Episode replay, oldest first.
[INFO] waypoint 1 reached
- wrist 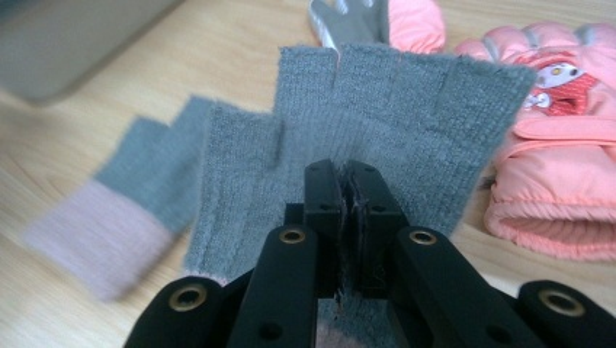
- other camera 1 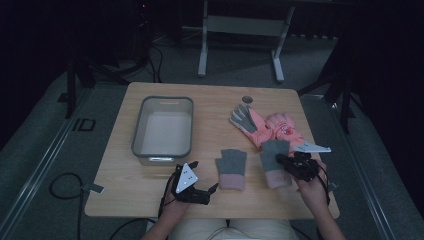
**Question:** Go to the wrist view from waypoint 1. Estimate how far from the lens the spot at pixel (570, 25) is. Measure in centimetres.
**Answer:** Roughly 29.7 cm.

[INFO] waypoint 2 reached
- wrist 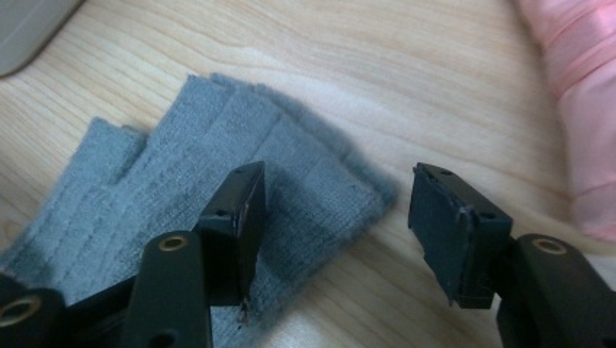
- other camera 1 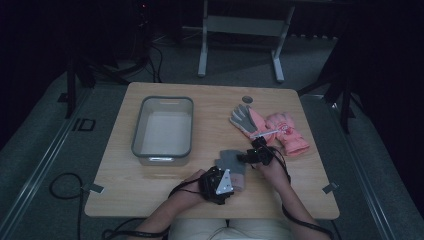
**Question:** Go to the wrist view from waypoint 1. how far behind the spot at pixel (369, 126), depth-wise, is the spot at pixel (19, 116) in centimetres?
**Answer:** Roughly 17.0 cm.

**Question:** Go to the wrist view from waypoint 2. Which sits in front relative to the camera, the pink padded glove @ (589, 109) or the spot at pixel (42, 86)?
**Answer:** The pink padded glove @ (589, 109).

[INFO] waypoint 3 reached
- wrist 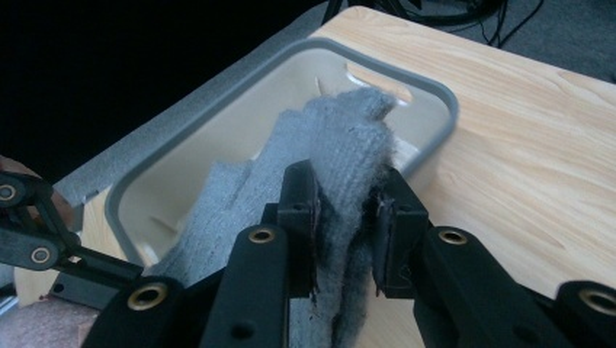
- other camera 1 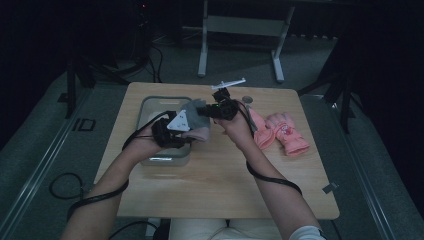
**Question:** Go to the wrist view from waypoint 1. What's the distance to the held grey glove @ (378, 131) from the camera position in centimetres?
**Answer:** Roughly 10.7 cm.

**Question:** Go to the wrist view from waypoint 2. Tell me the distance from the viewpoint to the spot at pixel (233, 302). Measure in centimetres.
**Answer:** Roughly 7.0 cm.

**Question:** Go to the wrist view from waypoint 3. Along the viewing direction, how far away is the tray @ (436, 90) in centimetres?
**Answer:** Roughly 25.3 cm.

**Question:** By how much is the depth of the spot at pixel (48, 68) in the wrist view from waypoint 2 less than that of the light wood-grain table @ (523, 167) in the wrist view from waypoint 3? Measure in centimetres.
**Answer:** 11.6 cm.

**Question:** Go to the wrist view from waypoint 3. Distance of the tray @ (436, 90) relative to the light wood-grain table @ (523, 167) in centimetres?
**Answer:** Roughly 12.0 cm.

